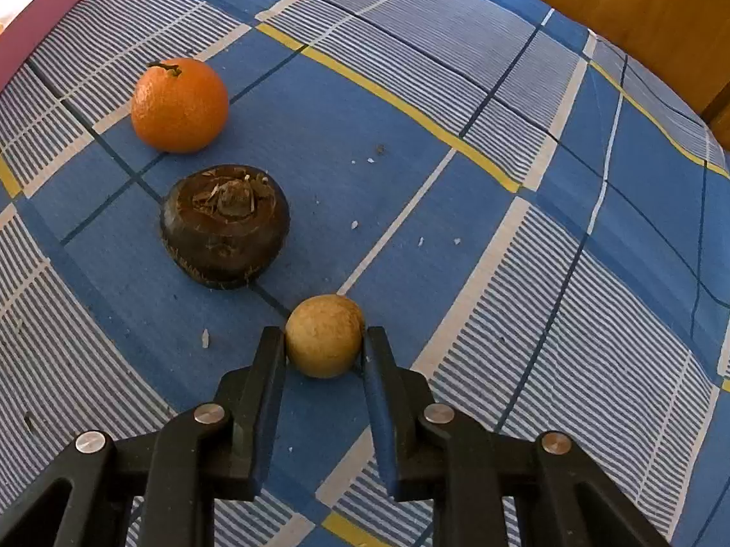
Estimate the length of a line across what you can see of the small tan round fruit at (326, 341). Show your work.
True size ~ 2.6 cm
Opposite edges: (320, 295), (331, 378)
Apparent size = sqrt((331 - 320)**2 + (378 - 295)**2) = 84 px
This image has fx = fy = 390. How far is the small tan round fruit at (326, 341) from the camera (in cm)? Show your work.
Distance = focal length * true size / apparent size = 390 * 2.6 / 84 = 12.1 cm
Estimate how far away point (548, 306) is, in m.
0.143
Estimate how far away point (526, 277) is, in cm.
14.8
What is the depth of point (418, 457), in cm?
7.0
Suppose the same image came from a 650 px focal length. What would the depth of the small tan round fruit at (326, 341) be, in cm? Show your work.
Distance = focal length * true size / apparent size = 650 * 2.6 / 84 = 20.1 cm
